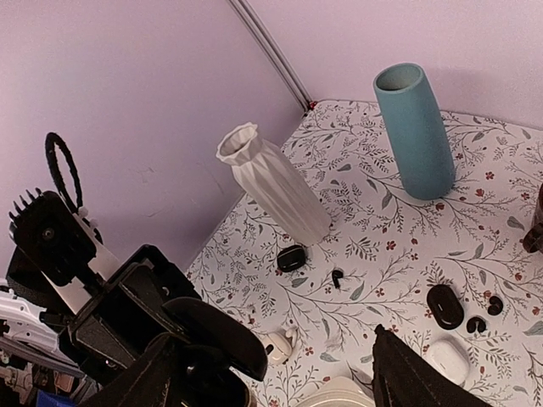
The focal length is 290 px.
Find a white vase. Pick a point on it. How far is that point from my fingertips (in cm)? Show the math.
Where the fingertips would meet: pixel (276, 349), depth: about 9.3 cm
White vase: pixel (276, 191), depth: about 41.3 cm
Forward = object depth - fingertip depth = 41.3 - 9.3 = 32.0 cm
Right of the fingertips: about 0.4 cm
Down from the fingertips: about -6.7 cm
Distance = sqrt(forward^2 + right^2 + down^2) = sqrt(32.0^2 + 0.4^2 + (-6.7)^2) = 32.7 cm
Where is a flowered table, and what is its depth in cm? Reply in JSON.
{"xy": [382, 246], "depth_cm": 44.1}
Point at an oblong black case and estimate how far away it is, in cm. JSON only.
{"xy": [445, 306], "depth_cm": 31.2}
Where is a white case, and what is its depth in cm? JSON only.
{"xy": [447, 357], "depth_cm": 27.3}
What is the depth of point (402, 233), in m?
0.43
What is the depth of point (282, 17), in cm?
59.6
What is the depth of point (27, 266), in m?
0.17
